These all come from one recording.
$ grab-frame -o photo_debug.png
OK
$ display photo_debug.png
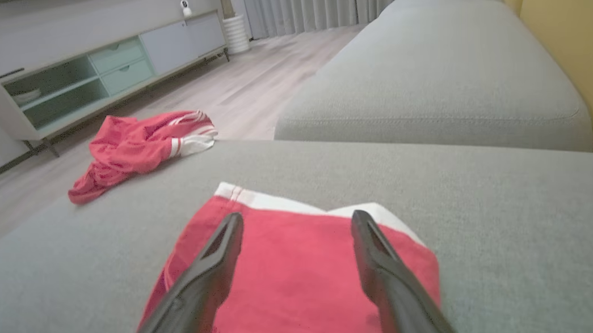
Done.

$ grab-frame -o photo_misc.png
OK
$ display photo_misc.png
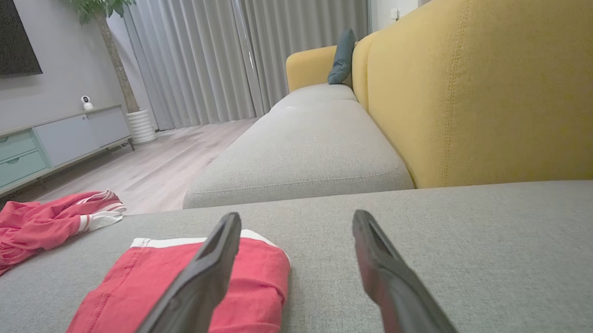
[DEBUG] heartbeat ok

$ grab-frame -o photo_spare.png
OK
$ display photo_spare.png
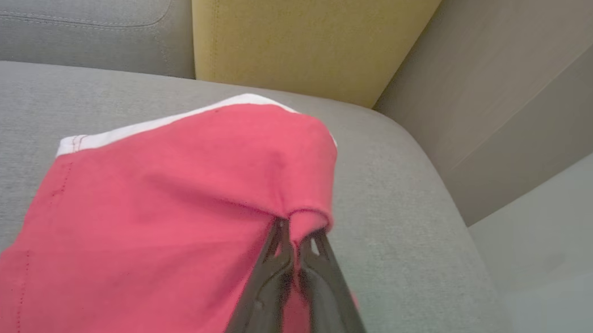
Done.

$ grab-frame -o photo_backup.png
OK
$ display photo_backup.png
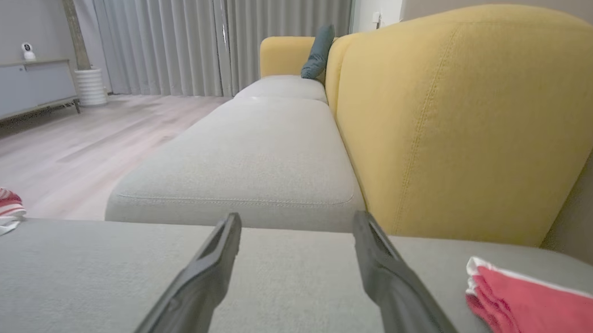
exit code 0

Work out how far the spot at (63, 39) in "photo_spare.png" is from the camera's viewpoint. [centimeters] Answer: Somewhere near 37.0 centimetres.
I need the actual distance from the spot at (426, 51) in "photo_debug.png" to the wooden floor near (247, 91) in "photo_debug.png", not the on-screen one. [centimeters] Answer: Estimated: 157.7 centimetres.
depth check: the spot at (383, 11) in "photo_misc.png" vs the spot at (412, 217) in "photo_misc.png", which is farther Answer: That would be the spot at (383, 11) in "photo_misc.png".
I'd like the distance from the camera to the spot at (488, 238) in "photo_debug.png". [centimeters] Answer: The spot at (488, 238) in "photo_debug.png" sits about 19.8 centimetres away.
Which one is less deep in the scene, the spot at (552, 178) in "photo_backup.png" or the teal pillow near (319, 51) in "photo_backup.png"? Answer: That's the spot at (552, 178) in "photo_backup.png".
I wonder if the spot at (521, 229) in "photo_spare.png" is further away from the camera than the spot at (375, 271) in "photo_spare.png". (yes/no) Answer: Yes.
